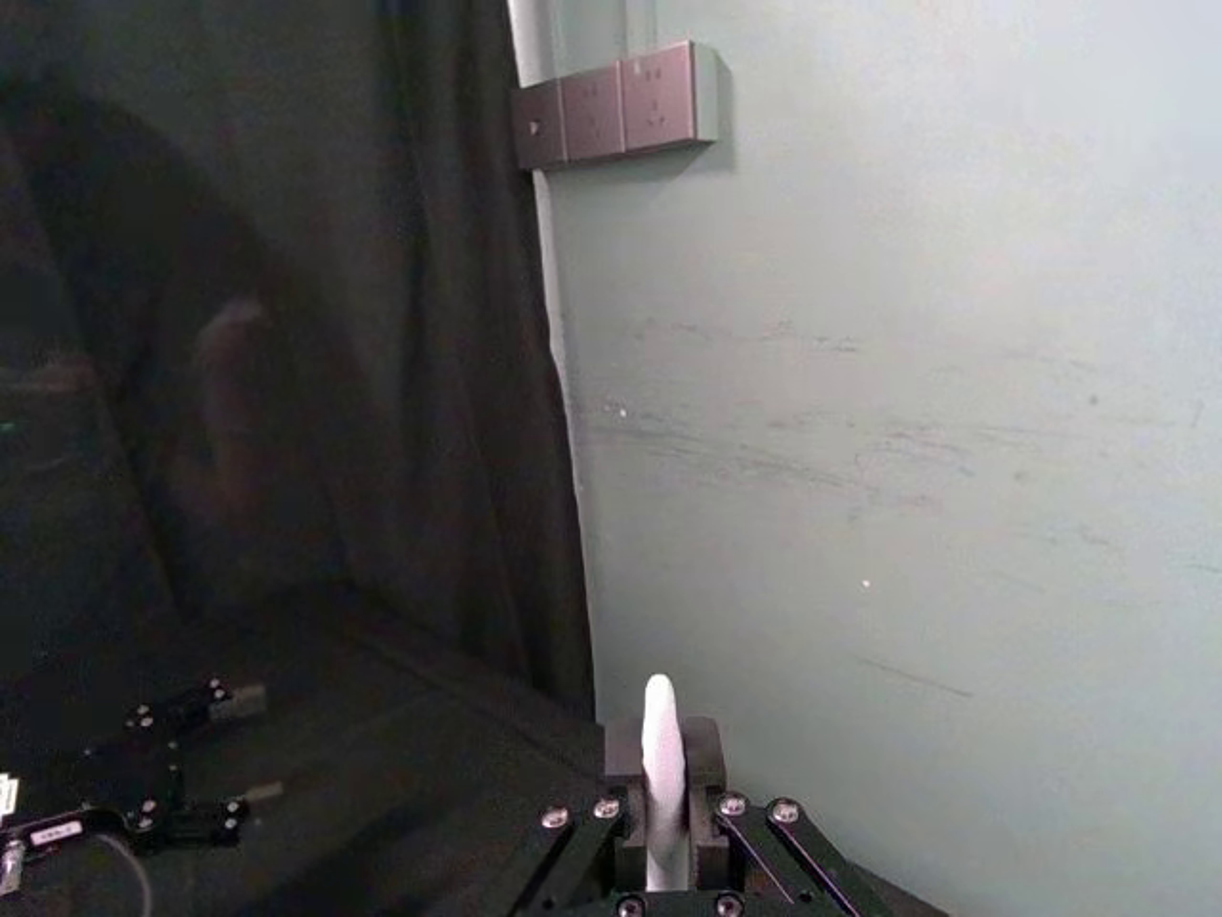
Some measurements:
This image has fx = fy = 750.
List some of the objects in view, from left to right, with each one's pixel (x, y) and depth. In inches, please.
black curtain: [273, 314]; 33.0 in
electrical socket panel: [539, 132]; 33.5 in
electrical socket panel: [590, 102]; 31.0 in
electrical socket panel: [669, 96]; 28.5 in

